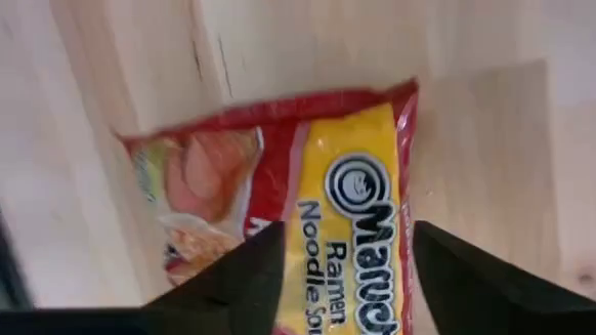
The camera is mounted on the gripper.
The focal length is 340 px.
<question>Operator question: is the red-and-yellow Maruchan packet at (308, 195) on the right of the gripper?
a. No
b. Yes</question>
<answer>a.</answer>
